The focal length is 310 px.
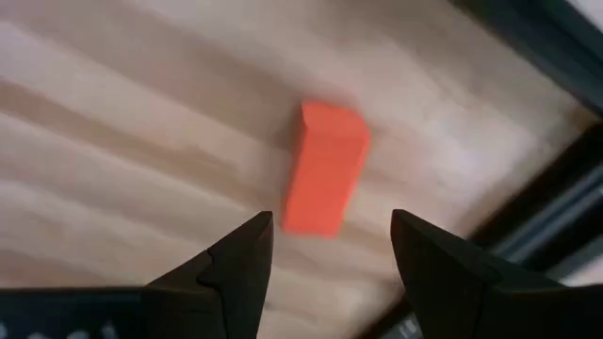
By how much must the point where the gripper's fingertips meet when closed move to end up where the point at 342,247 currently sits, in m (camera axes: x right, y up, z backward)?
(0.013, -0.035, -0.102)

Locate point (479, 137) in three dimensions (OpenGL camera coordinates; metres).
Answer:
(0.095, 0.018, -0.168)

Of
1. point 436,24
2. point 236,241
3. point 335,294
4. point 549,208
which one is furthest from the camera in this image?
point 335,294

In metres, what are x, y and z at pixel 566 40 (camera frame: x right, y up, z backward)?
(0.107, 0.054, -0.125)

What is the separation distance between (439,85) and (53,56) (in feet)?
0.584

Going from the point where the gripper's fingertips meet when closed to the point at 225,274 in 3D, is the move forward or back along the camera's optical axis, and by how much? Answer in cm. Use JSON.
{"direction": "back", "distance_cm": 4.7}

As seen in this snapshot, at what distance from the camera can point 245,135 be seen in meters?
0.159

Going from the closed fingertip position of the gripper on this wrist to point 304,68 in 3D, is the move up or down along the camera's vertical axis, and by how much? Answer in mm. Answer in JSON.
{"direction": "up", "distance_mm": 66}

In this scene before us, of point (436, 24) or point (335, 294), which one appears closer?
point (436, 24)

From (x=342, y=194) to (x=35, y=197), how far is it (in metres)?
0.176

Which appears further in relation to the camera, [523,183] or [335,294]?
[335,294]

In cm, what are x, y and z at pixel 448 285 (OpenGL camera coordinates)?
(3.3, -2.7, -7.0)

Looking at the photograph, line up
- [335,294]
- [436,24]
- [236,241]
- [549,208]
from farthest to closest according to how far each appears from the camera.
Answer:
[335,294] → [549,208] → [436,24] → [236,241]

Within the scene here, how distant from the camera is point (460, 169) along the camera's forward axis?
179 mm

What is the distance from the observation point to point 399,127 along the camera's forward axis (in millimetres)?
161

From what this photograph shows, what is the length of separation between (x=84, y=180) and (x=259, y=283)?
0.142 metres

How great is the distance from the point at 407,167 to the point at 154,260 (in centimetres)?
17.8

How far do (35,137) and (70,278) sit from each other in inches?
4.55

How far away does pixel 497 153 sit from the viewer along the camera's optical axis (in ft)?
0.570

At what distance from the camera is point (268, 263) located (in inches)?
3.80

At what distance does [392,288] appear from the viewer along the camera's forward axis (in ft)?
0.792

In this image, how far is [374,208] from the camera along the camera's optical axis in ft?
0.632

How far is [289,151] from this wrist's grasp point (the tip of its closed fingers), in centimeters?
6.7

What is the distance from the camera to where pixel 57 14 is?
4.89 inches

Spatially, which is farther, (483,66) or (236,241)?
(483,66)

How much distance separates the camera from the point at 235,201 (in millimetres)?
184

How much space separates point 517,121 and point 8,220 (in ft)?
0.985
